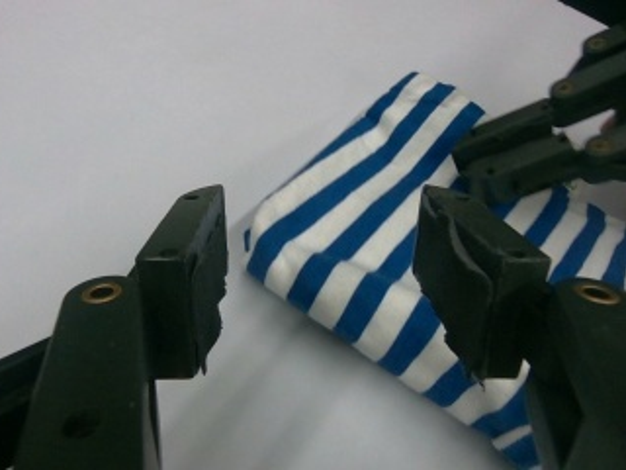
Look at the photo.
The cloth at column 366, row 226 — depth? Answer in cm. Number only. 18
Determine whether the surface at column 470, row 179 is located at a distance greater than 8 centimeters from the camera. yes
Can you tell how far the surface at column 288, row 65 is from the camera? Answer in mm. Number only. 240
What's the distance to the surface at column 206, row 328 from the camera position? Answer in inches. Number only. 3
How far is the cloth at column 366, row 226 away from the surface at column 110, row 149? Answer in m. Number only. 0.12
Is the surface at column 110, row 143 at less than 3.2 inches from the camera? no
